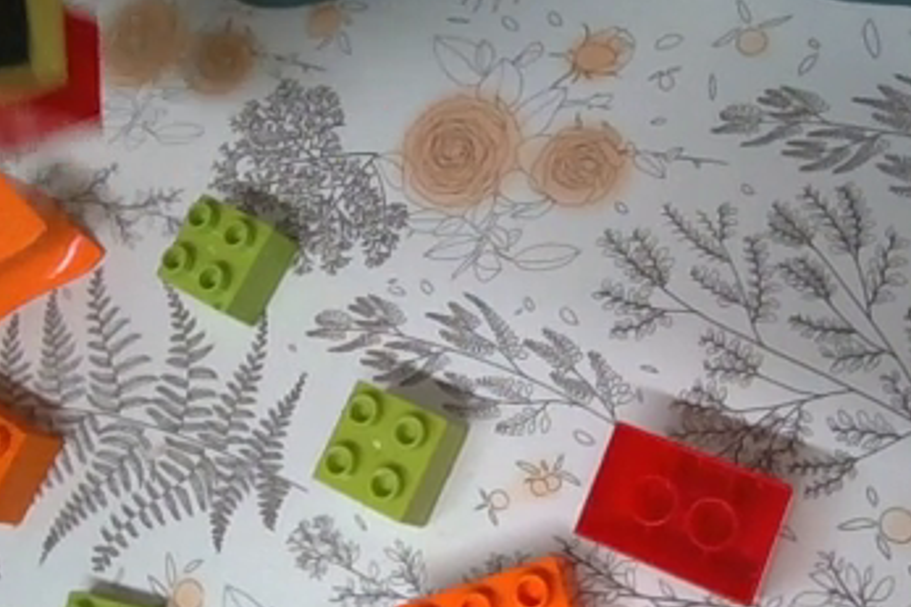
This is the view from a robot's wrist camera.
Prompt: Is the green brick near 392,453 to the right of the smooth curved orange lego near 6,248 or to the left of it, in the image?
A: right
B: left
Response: A: right

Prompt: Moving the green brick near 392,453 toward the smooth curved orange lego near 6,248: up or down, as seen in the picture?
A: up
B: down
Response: A: up

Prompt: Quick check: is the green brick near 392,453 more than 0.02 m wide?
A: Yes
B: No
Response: A: Yes

